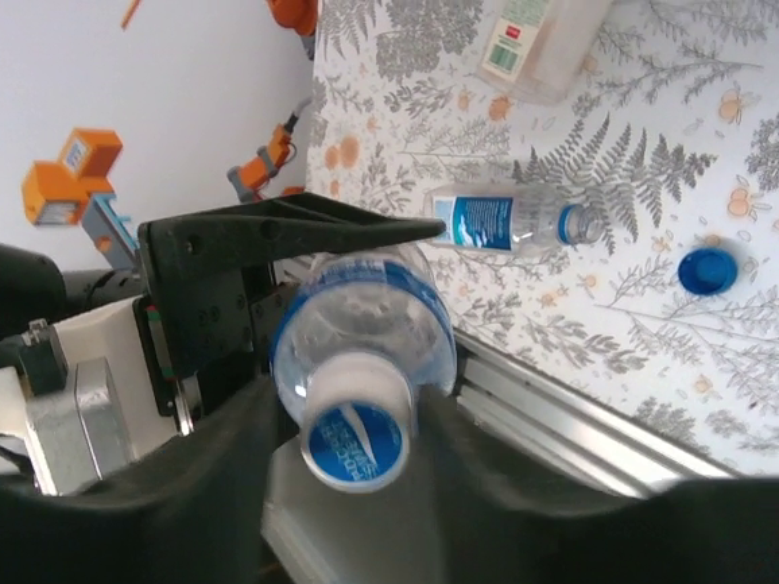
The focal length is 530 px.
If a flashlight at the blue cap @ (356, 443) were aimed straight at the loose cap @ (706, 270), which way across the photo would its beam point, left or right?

right

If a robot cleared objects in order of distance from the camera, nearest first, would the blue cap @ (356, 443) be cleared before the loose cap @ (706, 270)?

yes

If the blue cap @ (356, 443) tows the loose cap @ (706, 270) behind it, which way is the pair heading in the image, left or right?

left

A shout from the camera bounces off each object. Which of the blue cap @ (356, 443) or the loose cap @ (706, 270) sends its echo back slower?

the loose cap

